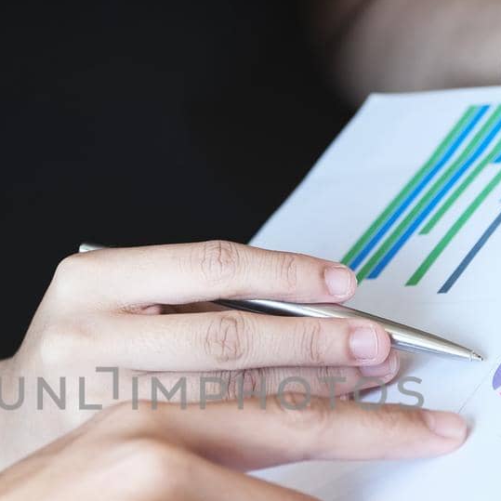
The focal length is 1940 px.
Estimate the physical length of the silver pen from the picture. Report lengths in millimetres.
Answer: Roughly 123 millimetres.
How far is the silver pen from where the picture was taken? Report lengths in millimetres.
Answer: Roughly 574 millimetres.
